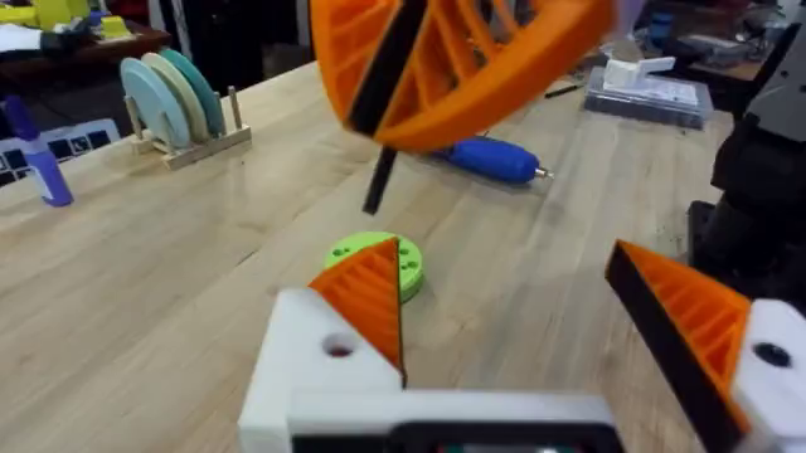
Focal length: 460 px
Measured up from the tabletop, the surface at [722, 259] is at 2.4 centimeters.
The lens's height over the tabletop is 28.4 centimeters.
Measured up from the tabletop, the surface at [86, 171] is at 0.0 centimeters.
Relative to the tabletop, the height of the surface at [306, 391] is 20.6 centimeters.
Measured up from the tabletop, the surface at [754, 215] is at 8.0 centimeters.
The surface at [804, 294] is 3.0 centimeters above the tabletop.
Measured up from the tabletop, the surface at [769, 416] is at 19.9 centimeters.
